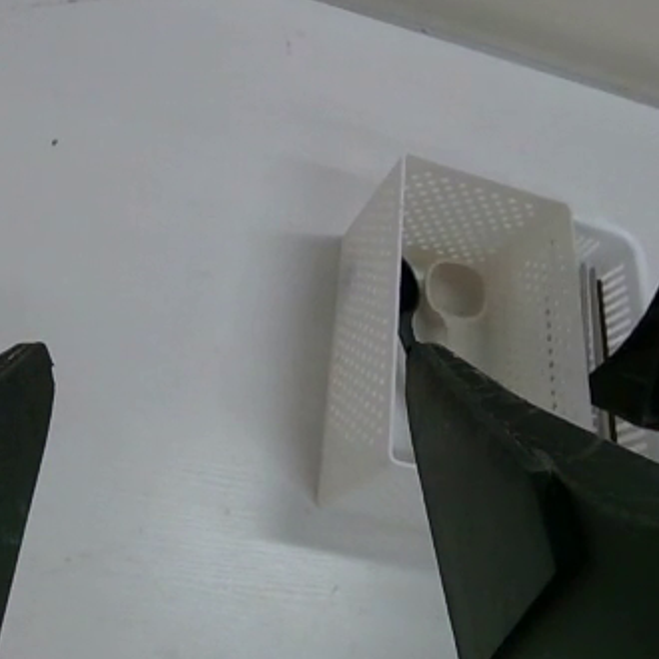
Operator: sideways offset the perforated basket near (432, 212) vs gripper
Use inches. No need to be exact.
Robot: 5 inches to the right
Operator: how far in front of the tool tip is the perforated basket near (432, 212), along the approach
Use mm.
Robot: ~274 millimeters
